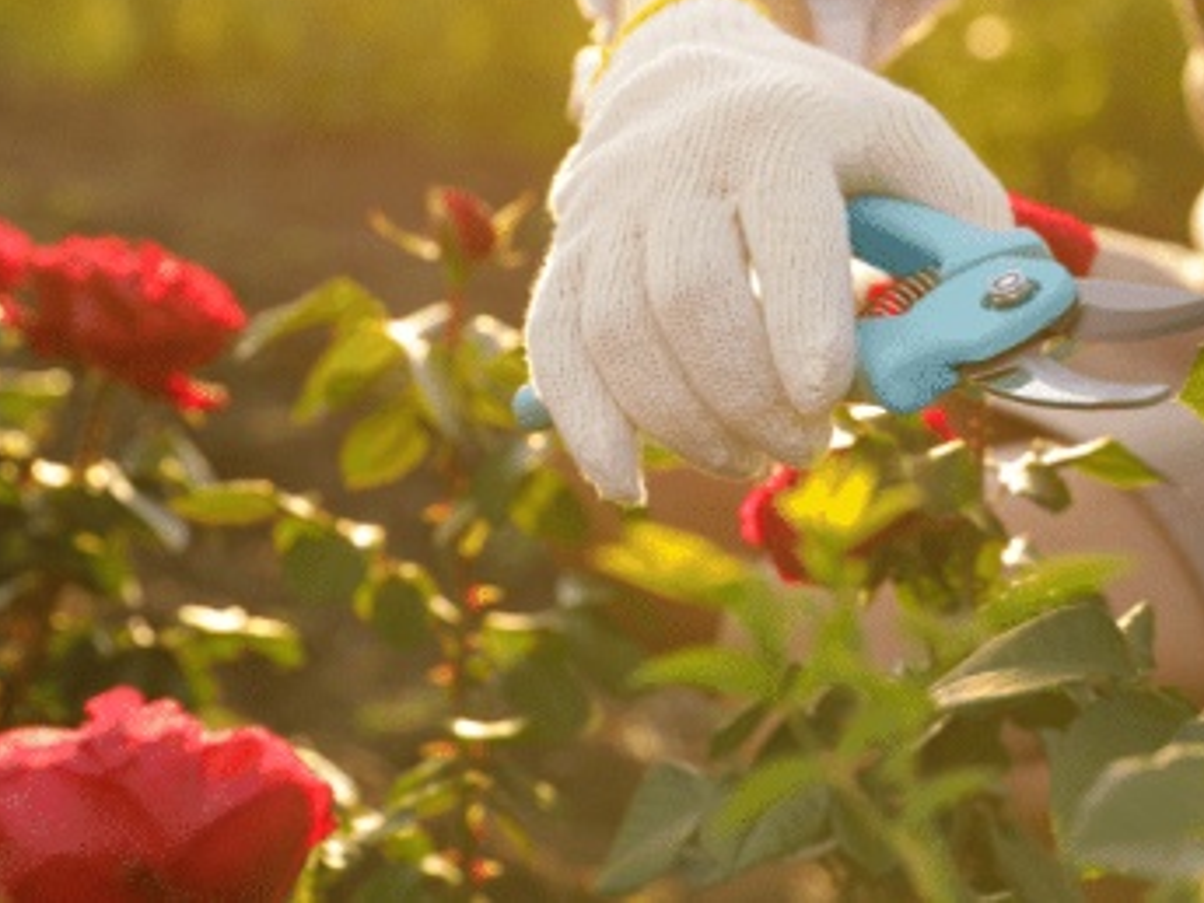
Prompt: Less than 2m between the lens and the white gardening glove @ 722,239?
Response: Yes.

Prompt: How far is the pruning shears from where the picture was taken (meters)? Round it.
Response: 0.92m.

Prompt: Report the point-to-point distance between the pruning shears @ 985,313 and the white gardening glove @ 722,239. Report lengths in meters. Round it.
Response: 0.12m.

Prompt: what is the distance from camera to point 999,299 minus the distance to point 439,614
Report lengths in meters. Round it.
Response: -0.43m.

